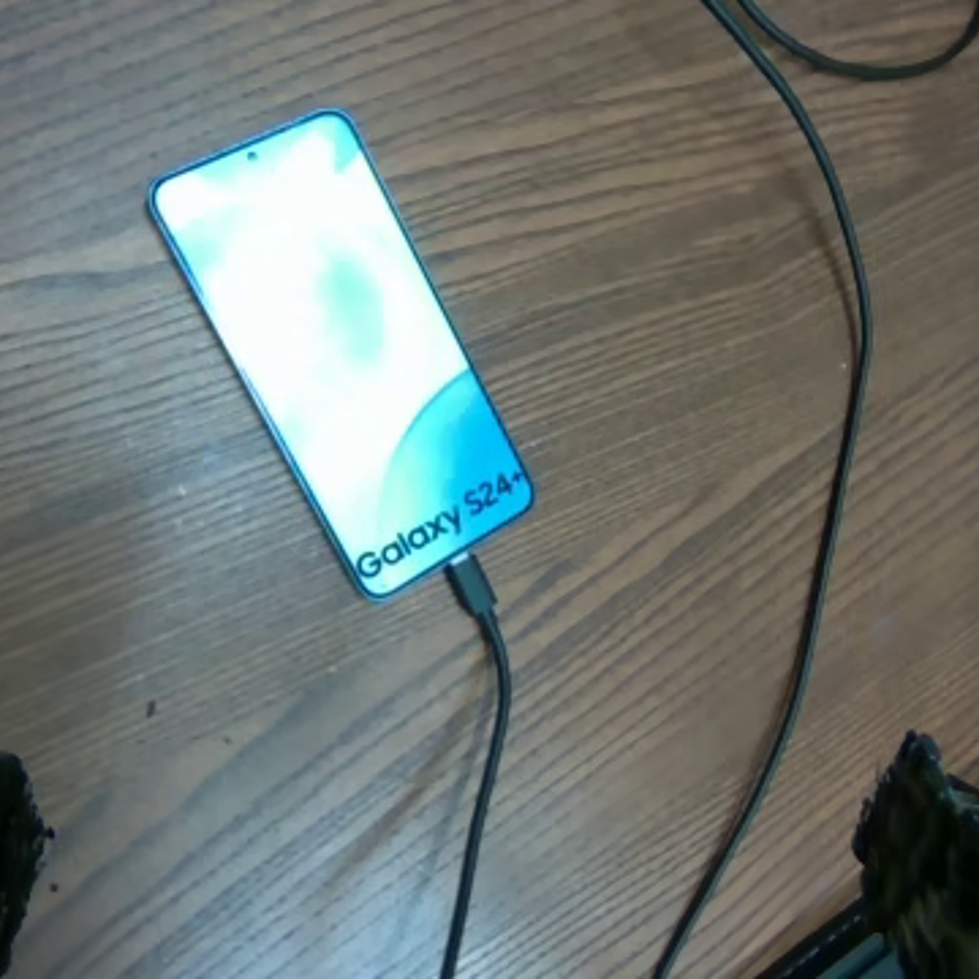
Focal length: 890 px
Given the wrist camera frame, should the end effector be moved up or down to point directly at the phone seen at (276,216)?
Answer: up
need to line the fingers up with the phone, which way, left or right?
Answer: left
Report the distance the phone lies ahead of the fingertips along the gripper's heading.
Answer: roughly 9.2 inches
